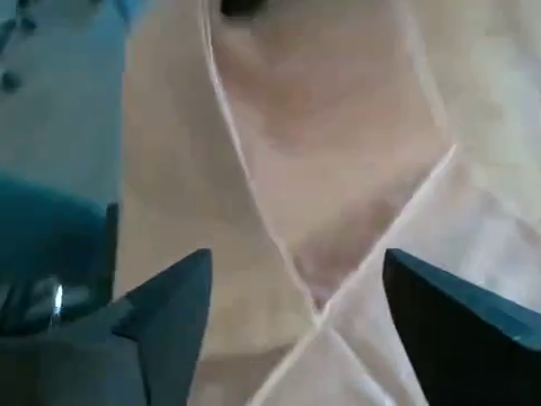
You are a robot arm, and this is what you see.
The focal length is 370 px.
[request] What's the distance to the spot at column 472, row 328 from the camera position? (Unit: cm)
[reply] 6.8
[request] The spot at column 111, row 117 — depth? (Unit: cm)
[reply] 141.8
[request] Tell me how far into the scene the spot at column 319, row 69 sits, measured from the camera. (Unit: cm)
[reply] 30.8
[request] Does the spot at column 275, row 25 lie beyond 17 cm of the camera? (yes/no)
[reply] Yes.
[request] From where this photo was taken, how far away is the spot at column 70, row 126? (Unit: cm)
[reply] 143.2
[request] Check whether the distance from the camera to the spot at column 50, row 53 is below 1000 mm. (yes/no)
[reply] No.
